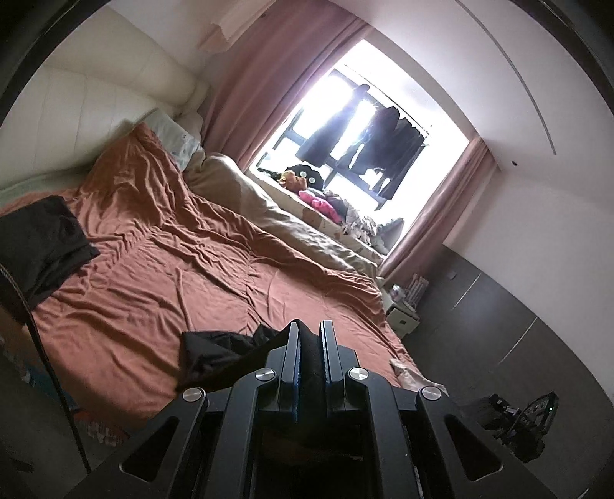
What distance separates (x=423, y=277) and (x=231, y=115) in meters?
2.223

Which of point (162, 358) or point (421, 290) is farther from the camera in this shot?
point (421, 290)

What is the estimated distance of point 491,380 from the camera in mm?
1157

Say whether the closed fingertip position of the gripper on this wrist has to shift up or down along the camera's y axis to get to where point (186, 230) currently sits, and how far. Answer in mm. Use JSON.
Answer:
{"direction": "up", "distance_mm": 171}

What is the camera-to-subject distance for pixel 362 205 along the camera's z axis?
101.48 inches

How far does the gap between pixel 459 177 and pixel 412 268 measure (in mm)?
999

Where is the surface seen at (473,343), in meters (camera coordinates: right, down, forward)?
(1.294, 0.607, 1.436)

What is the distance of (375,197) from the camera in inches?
98.75

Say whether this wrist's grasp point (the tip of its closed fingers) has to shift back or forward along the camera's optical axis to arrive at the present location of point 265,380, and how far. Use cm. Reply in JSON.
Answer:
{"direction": "back", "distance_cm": 5.6}

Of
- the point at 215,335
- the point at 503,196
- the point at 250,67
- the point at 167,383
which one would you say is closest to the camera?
the point at 167,383

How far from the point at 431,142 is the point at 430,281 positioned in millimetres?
1569

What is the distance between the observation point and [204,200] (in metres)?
1.023

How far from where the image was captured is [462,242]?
192.8cm

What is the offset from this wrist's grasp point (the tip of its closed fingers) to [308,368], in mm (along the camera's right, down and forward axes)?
(0, 11, -32)

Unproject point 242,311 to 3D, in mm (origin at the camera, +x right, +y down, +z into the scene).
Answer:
(-193, 134, 674)

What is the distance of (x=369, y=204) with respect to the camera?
2588 millimetres

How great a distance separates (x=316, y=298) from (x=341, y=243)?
1075 mm

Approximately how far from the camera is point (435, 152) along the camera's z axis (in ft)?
7.187

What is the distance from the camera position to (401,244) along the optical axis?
2005 millimetres

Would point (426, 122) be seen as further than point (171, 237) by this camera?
Yes

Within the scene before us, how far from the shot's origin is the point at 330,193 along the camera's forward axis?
7.090 feet

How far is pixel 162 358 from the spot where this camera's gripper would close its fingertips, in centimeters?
39.4

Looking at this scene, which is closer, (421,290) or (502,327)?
(502,327)

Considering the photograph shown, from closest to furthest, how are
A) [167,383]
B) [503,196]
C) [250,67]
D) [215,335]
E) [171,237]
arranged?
[167,383]
[215,335]
[171,237]
[250,67]
[503,196]

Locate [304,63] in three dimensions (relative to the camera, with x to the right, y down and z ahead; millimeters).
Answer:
(-26, -1552, 1313)

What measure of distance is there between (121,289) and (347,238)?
72.11 inches

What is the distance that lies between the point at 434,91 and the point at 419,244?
4.733 feet
